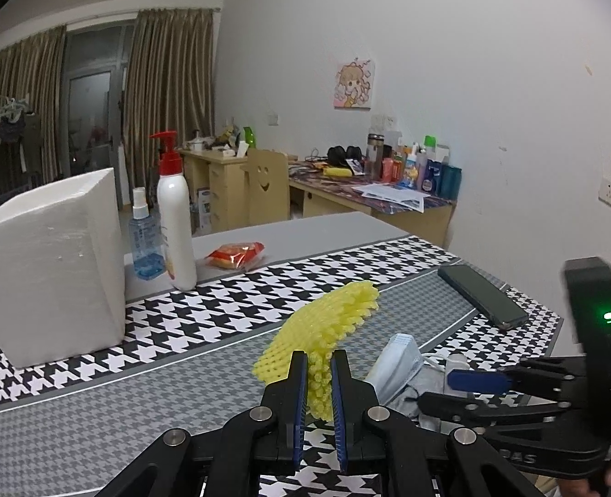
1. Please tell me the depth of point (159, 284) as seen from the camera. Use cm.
35.0 cm
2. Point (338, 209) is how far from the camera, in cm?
93.3 cm
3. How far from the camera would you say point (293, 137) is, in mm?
2026 mm
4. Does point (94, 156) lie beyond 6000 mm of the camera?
no
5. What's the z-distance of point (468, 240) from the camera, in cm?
109.5 cm
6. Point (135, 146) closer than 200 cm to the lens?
no
